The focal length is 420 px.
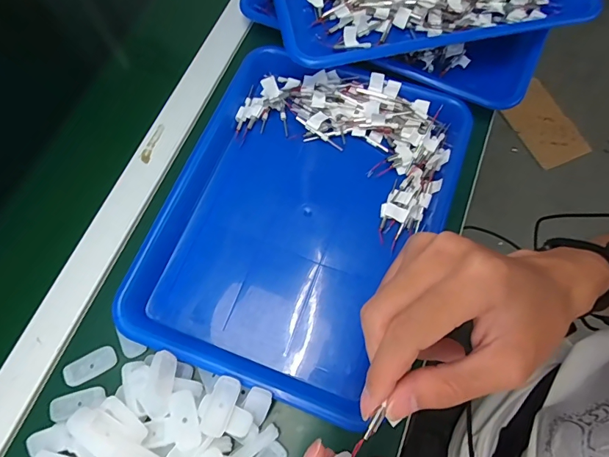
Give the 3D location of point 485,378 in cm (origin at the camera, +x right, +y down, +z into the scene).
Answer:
(8.8, 7.3, 20.4)

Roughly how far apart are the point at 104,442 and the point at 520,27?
1.670 ft

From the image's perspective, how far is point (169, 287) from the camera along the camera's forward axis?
380 millimetres

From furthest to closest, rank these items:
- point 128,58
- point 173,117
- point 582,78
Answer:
point 582,78, point 128,58, point 173,117

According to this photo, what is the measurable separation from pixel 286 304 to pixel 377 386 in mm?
176

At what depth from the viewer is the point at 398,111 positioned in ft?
1.385

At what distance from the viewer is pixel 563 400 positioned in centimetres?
38.3

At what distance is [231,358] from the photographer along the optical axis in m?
0.349

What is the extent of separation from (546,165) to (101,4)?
3.598ft

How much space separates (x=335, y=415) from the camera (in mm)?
318

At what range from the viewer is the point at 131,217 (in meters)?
0.407

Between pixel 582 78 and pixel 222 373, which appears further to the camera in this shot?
pixel 582 78

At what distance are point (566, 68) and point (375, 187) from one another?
934 millimetres

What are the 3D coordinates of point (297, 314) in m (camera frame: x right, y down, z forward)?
(-0.007, 0.076, 0.369)

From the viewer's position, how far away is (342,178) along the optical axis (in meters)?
0.414

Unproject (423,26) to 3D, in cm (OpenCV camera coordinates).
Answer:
(12.3, -20.9, 43.2)

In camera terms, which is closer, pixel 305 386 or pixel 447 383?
pixel 447 383

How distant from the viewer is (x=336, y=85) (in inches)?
17.24

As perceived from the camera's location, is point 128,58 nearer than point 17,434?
No

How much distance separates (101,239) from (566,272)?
385 millimetres

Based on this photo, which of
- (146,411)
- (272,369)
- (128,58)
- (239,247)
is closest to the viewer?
(146,411)

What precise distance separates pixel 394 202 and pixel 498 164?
2.711ft

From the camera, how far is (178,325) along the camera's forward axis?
1.189ft
